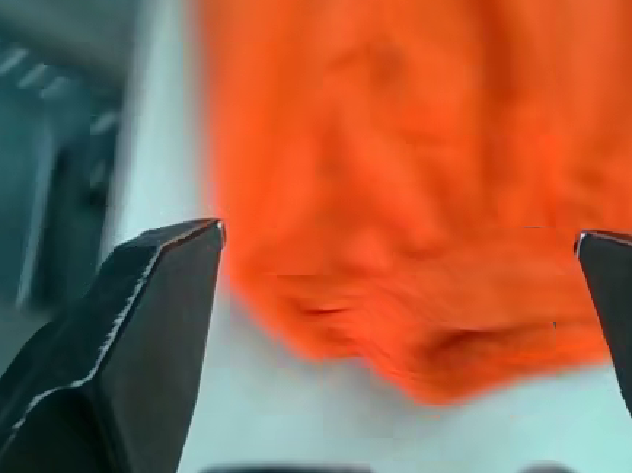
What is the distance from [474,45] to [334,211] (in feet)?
0.24

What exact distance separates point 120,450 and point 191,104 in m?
0.13

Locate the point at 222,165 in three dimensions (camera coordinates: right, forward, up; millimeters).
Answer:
(-27, 171, 21)

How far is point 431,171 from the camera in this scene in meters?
0.17

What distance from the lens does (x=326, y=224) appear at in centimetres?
16.7

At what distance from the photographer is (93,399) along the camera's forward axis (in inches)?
2.35

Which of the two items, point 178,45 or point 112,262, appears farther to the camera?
point 178,45

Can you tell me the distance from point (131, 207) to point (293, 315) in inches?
2.14

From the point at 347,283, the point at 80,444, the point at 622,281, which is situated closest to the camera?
the point at 80,444

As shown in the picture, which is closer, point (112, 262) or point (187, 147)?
point (112, 262)

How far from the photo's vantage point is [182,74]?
7.16 inches

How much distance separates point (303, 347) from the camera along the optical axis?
0.16m

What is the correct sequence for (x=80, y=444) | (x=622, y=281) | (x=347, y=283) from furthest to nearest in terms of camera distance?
(x=347, y=283), (x=622, y=281), (x=80, y=444)

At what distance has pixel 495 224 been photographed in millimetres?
174

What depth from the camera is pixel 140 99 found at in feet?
0.57

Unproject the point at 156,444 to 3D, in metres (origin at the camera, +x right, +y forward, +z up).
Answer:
(-0.019, 0.073, -0.025)

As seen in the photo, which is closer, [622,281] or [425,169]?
[622,281]

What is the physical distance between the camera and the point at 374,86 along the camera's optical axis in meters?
0.17

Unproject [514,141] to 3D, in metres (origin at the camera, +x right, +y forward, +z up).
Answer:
(0.062, 0.173, 0.029)

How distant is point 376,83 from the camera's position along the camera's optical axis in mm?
174

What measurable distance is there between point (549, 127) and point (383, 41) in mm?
59

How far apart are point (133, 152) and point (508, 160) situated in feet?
0.37
